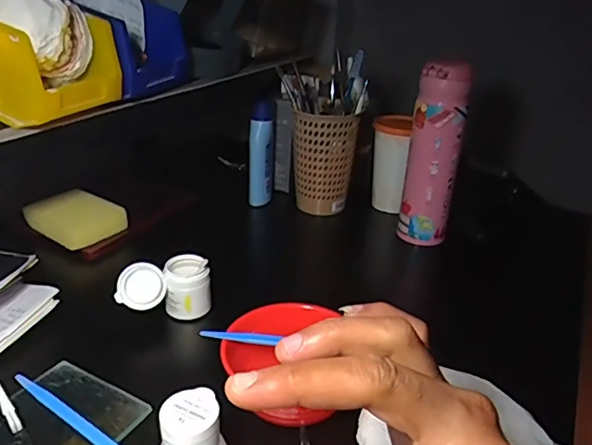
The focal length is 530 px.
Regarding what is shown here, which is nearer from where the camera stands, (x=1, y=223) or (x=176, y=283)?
(x=176, y=283)

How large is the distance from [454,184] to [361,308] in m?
0.419

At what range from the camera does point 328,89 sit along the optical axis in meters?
0.749

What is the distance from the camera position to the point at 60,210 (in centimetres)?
63.6

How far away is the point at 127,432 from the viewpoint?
38.3 centimetres

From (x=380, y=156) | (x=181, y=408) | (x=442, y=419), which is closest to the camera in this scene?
(x=442, y=419)

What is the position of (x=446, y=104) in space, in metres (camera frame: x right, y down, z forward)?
(0.169, -0.133, 0.589)

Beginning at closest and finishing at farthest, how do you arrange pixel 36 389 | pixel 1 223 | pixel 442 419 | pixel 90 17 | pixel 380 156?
pixel 442 419
pixel 36 389
pixel 90 17
pixel 1 223
pixel 380 156

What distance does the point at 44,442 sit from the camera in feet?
1.231

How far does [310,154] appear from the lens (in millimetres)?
688

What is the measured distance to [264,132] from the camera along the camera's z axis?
706mm

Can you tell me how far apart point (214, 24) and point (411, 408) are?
695mm

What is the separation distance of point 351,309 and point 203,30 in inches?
25.44

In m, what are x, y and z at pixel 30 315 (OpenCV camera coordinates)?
(-0.242, 0.085, 0.478)

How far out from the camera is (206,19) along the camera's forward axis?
772 mm

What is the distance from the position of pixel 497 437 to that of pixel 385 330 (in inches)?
2.24

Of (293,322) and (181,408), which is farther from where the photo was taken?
(293,322)

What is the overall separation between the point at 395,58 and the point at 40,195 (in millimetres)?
843

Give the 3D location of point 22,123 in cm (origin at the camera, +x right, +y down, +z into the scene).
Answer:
(-23.3, -8.4, 44.6)

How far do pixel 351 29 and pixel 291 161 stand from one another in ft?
2.157

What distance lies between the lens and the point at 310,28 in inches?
40.03

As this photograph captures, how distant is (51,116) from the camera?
1.438 ft

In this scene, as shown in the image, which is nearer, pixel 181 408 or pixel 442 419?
pixel 442 419
